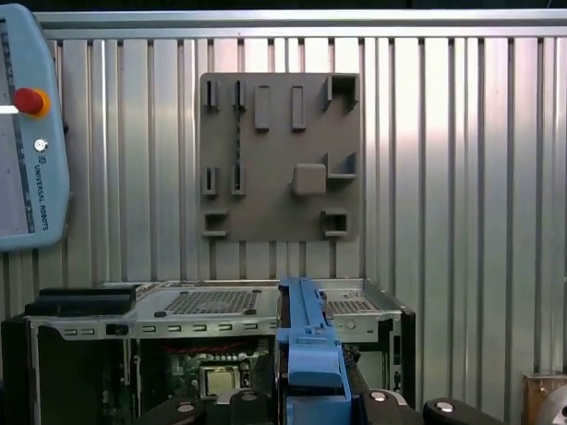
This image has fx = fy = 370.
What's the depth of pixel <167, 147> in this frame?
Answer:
Somewhere near 0.478 metres.
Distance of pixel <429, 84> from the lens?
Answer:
I'd say 0.480 metres.
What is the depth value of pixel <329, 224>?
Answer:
0.458 metres from the camera.
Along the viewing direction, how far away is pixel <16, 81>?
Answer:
Its depth is about 0.436 metres.
